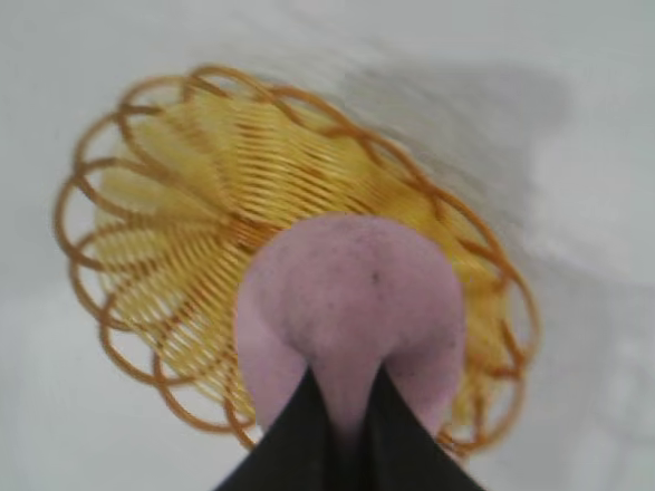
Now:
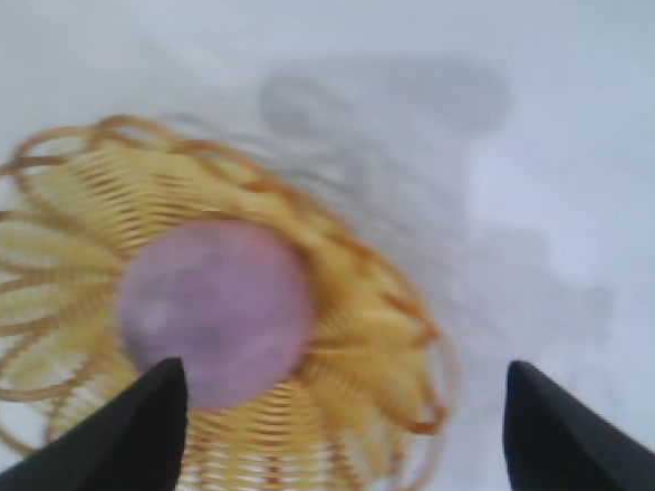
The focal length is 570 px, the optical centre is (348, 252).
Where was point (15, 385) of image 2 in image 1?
[117, 318]
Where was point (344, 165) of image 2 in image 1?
[419, 125]
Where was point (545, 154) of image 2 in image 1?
[620, 113]
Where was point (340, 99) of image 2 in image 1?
[418, 61]
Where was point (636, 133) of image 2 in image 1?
out of view
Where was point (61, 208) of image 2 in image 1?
[163, 159]
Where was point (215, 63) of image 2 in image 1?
[302, 28]
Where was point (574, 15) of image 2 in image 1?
out of view
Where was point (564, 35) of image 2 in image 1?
out of view
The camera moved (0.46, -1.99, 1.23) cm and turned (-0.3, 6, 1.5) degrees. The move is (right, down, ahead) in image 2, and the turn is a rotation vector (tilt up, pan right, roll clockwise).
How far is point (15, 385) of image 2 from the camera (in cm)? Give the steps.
Same point in image 1: (117, 318)
Lens distortion: small
Corrected for the turn = (117, 318) rotated by (0.3, -6, -1.5) degrees = (46, 325)
Parallax in y = 325 − 385 = -60 px
Pixels from centre = 325 − 252 = 73 px
Depth = (focal length × move down − pixels from centre × move ahead) ÷ parallax = (570 × (-1.99) − 73 × 1.23) ÷ (-60) = (-1134.3 − 89.79) ÷ (-60) = -1224.09 ÷ (-60) = 20.4 cm
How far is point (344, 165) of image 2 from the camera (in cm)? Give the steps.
Same point in image 1: (419, 125)
Lens distortion: small
Corrected for the turn = (419, 125) rotated by (0.3, -6, -1.5) degrees = (356, 122)
Parallax in y = 122 − 165 = -43 px
Pixels from centre = 122 − 252 = -130 px
Depth = (focal length × move down − pixels from centre × move ahead) ÷ parallax = (570 × (-1.99) − (-130) × 1.23) ÷ (-43) = (-1134.3 − (-159.9)) ÷ (-43) = -974.4 ÷ (-43) = 22.7 cm
